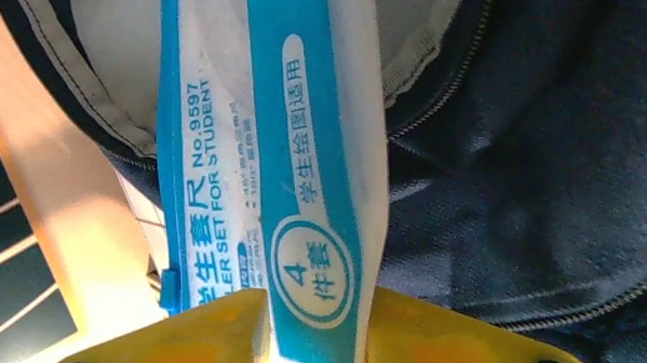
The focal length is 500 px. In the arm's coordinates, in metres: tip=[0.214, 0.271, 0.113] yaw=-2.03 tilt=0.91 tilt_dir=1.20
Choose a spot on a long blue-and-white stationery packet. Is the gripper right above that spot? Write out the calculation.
Long blue-and-white stationery packet: at (275, 76)
Where the gripper would land: (309, 313)
Offset right in the picture ≈ -0.019 m
Offset up in the picture ≈ 0.040 m
Picture right, in the arm's axes = (cos(yaw), sin(yaw)) = (cos(-2.03), sin(-2.03)) = (-0.443, -0.896)
Picture up, in the arm's axes = (-sin(yaw), cos(yaw)) = (0.896, -0.443)
Move = offset right * picture right + offset up * picture up = -0.019 * (-0.443, -0.896) + 0.040 * (0.896, -0.443) = (0.044, -0.001) m
New position = tip + move = (0.214, 0.271) + (0.044, -0.001) = (0.258, 0.270) m
Distance to move = sqrt(0.044^2 + (-0.001)^2) = 0.044 m
Lined up (within 0.02 m)? 0.044 >= 0.02, so no
